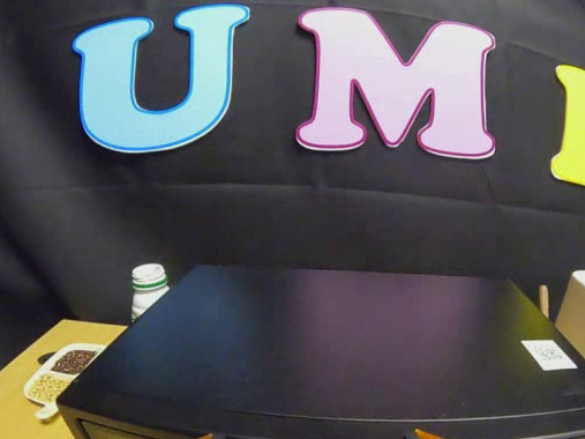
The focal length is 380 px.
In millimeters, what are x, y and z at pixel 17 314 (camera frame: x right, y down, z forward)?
(-602, 198, 636)

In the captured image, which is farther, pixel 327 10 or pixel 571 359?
pixel 327 10

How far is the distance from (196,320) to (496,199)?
2.084ft

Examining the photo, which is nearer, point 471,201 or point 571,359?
point 571,359

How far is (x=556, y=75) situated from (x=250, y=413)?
0.877m

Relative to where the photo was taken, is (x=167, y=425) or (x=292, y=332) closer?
(x=167, y=425)

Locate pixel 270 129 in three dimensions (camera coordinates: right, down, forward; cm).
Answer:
(-3.9, -18.0, 64.5)

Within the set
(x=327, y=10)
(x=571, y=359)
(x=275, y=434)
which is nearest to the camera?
(x=275, y=434)

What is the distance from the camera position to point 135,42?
601mm

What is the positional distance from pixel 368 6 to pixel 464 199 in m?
0.466

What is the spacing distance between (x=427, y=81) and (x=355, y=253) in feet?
1.299

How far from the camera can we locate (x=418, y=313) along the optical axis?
261 mm

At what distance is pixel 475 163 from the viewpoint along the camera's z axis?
2.144 ft

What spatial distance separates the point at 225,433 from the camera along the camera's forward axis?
0.471 feet

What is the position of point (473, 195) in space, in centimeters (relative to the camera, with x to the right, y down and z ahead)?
(34.2, -6.3, 66.6)

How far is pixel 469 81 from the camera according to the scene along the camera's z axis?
62.3cm

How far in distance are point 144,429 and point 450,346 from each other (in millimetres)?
190

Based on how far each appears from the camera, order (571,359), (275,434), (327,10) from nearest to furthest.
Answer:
1. (275,434)
2. (571,359)
3. (327,10)

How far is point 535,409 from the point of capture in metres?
0.142

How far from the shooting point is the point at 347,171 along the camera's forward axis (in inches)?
26.00

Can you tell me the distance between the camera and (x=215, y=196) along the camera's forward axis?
66.7 centimetres

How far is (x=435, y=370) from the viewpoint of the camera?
0.189 metres

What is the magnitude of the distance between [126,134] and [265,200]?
299mm
